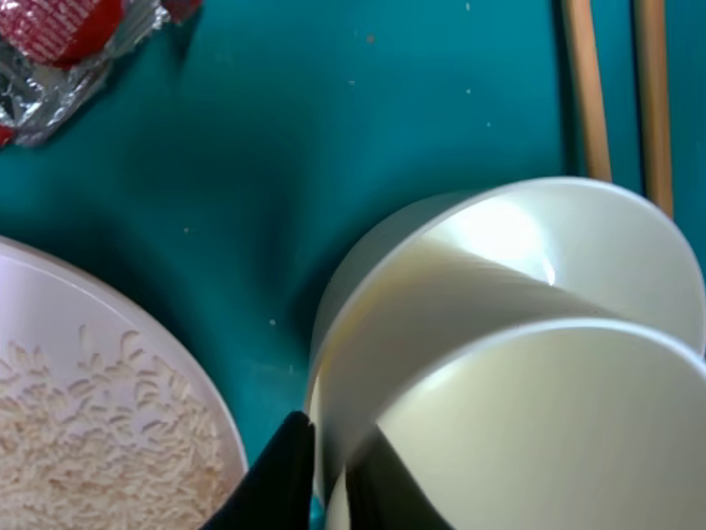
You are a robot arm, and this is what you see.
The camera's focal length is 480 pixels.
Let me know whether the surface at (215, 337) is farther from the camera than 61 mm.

Yep.

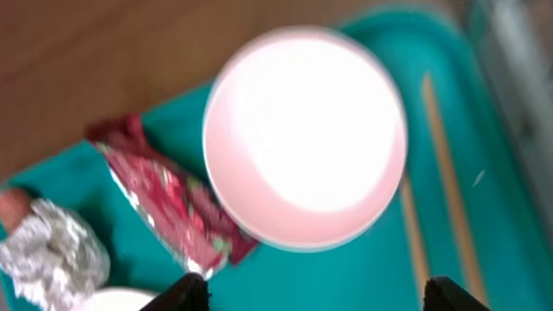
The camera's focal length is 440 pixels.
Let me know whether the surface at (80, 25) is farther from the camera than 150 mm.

Yep.

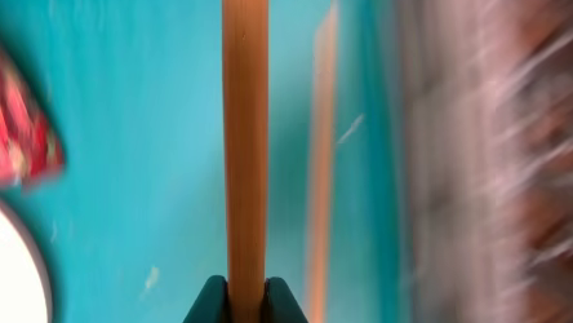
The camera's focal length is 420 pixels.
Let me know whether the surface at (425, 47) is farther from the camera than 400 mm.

Nope.

